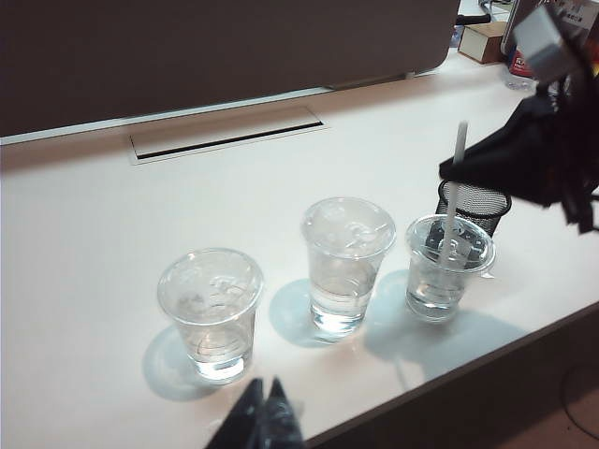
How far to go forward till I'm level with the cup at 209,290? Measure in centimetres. About 24.5 cm, forward only.
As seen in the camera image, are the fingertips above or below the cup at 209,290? The fingertips appear below the cup at 209,290 in the camera image.
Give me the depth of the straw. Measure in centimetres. I'd estimate 36.7 cm.
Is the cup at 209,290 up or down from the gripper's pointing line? The gripper should go down.
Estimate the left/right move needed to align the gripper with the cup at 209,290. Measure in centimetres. 8.3 cm to the left.
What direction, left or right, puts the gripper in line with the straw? Right, I think.
